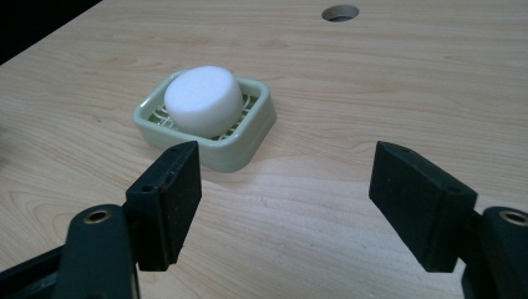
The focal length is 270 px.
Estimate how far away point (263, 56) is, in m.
0.34
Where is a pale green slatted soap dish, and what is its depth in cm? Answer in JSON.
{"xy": [228, 150], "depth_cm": 21.3}
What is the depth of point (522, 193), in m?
0.18
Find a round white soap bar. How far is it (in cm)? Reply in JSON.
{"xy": [202, 94], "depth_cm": 22.2}
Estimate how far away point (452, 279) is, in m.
0.15
